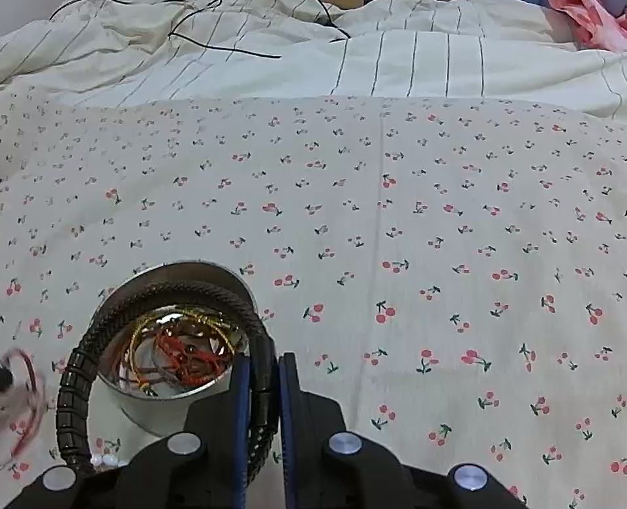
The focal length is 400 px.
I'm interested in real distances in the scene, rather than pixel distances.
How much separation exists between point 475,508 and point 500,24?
926 mm

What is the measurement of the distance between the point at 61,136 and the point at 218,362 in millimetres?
504

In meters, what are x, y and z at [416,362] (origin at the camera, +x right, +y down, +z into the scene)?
(0.060, 0.061, 0.220)

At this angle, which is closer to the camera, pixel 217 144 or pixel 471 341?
pixel 471 341

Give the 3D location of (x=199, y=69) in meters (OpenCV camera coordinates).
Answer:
(-0.189, -0.325, 0.627)

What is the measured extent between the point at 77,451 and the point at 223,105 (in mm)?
502

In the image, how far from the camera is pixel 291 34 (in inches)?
27.57

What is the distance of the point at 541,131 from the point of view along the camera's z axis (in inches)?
15.77

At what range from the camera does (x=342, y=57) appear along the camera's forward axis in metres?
0.580

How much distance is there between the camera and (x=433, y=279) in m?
0.267

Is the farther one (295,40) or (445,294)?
(295,40)

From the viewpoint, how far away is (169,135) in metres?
0.454

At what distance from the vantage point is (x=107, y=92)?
614 mm

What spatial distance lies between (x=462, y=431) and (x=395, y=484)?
0.497 feet

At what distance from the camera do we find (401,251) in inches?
11.50

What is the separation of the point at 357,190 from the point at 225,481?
0.309 m

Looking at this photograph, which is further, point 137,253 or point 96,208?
point 96,208

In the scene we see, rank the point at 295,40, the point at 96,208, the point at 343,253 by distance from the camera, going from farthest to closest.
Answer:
the point at 295,40, the point at 96,208, the point at 343,253

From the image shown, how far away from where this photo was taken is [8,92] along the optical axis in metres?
0.470

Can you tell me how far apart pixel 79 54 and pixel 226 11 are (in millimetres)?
321

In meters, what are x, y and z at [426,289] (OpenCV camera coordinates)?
(0.076, 0.023, 0.263)

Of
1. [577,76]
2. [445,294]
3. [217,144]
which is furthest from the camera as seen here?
[577,76]

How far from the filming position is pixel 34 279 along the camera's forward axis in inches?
11.40
